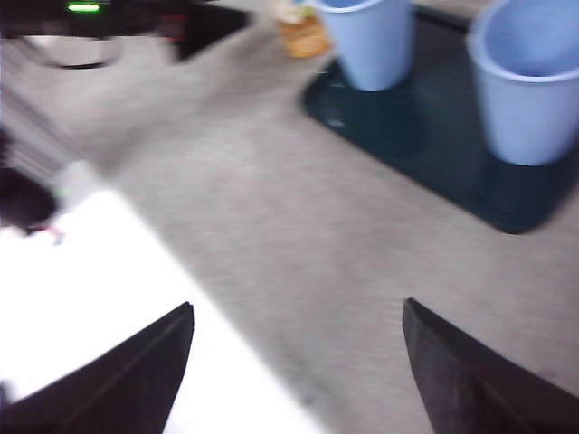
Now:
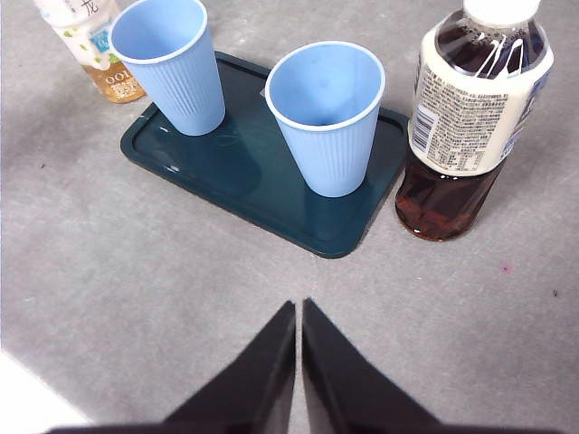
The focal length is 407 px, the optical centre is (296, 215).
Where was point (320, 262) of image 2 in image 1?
[496, 236]
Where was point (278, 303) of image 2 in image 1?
[441, 272]
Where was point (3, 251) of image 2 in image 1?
[193, 188]
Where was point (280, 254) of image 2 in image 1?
[451, 223]
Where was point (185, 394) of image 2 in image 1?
[335, 344]
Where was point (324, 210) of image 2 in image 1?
[508, 179]
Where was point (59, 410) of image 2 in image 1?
[225, 331]
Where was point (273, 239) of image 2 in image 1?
[444, 205]
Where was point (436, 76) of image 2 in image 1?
out of view
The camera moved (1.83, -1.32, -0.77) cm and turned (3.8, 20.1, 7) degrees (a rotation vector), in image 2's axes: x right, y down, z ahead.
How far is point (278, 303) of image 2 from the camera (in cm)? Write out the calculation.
Same point in image 1: (441, 272)
Lens distortion: small
With the camera's turn undone = (441, 272) rotated by (-3.8, -20.1, -7) degrees = (301, 287)
Shift in x = 301 − 278 = 23 px
Pixels from centre = 301 − 296 = 5 px
Depth = (focal length × move right − pixels from centre × move ahead) ÷ shift = (407 × 1.83 − 5 × (-0.77)) ÷ 23 = (744.81 − (-3.85)) ÷ 23 = 748.66 ÷ 23 = 32.6 cm
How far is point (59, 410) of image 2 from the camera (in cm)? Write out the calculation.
Same point in image 1: (225, 331)
Lens distortion: small
With the camera's turn undone = (225, 331) rotated by (-3.8, -20.1, -7) degrees = (78, 397)
Shift in x = 78 − 59 = 19 px
Pixels from centre = 78 − 296 = -218 px
Depth = (focal length × move right − pixels from centre × move ahead) ÷ shift = (407 × 1.83 − (-218) × (-0.77)) ÷ 19 = (744.81 − 167.86) ÷ 19 = 576.95 ÷ 19 = 30.4 cm
